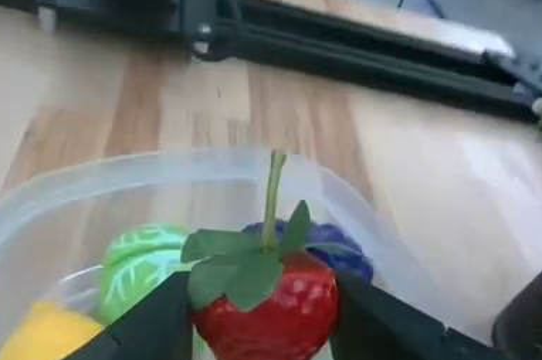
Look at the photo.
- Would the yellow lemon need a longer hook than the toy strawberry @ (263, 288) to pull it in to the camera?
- Yes
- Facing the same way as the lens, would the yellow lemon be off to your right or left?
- Left
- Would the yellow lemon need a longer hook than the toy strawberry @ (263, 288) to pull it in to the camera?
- Yes
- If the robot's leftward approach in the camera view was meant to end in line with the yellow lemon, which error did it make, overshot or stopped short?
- Stopped short
